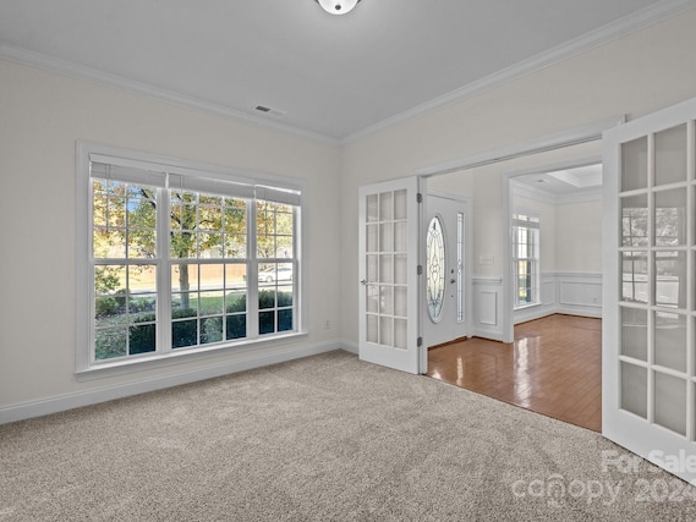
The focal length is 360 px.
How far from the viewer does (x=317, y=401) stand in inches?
126

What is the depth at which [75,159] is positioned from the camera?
9.88 ft

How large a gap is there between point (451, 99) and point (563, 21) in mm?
1191

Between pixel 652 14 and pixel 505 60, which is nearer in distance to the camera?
pixel 652 14

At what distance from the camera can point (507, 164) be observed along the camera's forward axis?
17.9ft

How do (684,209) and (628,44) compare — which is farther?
(628,44)

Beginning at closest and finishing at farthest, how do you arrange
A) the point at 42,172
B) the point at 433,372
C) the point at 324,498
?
the point at 324,498 < the point at 42,172 < the point at 433,372

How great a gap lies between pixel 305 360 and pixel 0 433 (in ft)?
9.06

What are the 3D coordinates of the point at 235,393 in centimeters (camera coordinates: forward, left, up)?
(338, 106, -124)

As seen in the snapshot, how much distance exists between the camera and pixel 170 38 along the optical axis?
266 centimetres

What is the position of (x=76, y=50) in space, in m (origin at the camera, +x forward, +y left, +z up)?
(2.77, 2.12, 1.64)

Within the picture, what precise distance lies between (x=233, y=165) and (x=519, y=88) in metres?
2.90

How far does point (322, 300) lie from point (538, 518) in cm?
339

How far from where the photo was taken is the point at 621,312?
249cm

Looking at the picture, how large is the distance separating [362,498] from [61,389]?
2685 millimetres

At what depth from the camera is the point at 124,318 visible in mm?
3352

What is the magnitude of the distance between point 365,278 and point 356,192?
1.15 meters

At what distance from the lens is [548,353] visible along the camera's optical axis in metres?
4.90

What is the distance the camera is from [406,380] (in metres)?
3.76

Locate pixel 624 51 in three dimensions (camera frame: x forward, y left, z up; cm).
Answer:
(262, -193, 147)

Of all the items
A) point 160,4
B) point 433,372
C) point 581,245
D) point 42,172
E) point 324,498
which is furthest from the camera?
point 581,245

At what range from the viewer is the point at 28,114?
280cm

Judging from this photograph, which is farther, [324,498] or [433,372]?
[433,372]
